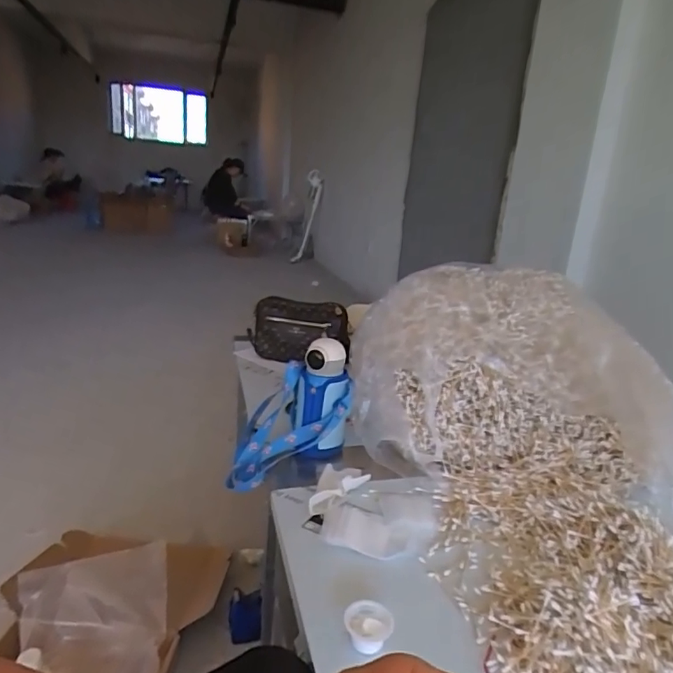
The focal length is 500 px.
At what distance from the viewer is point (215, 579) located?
124.5cm

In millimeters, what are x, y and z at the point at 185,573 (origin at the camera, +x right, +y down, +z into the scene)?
(-380, 597, 1259)

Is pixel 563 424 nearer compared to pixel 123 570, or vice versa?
pixel 563 424

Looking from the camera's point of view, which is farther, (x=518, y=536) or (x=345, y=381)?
(x=345, y=381)

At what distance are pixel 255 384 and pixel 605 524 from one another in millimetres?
827

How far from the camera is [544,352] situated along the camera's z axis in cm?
91.4

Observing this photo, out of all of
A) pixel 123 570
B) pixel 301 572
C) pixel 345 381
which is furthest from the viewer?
pixel 123 570

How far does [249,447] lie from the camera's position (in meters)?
0.923

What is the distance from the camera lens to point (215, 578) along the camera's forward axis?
1.245 m

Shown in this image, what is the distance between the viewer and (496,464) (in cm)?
88.1

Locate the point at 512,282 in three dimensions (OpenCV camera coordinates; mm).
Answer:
(336, -103, 959)

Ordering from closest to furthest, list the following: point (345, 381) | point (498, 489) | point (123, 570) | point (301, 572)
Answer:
point (301, 572)
point (498, 489)
point (345, 381)
point (123, 570)

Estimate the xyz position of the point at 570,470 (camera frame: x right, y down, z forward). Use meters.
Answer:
(0.399, 0.228, 0.855)

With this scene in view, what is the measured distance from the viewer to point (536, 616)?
558mm

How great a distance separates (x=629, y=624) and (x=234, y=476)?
626mm

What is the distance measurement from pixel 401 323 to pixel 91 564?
2.659ft

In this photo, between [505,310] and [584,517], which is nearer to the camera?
[584,517]

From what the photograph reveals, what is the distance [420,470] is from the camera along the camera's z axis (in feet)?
2.846

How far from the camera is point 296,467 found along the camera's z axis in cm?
87.5

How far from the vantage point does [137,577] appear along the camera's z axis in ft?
3.395

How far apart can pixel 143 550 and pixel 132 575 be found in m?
0.051

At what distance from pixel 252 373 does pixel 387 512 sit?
2.059 feet

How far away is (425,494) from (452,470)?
3.54 inches
